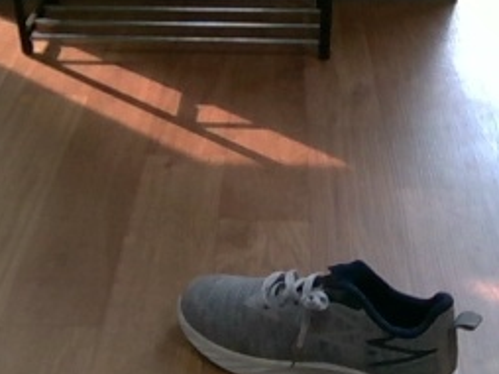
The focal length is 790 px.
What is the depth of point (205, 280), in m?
0.75
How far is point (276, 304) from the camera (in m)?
0.69
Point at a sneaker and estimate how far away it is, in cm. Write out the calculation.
Position in the image: (338, 327)
Endpoints: (188, 285), (456, 363)
Span in the image = sqrt((456 - 188)**2 + (363 - 285)**2) = 279 px
True span ~ 25.3 cm
Depth = focal length * true span / span in the image = 790 * 25.3 / 279 = 71.6 cm
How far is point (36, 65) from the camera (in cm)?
119.6
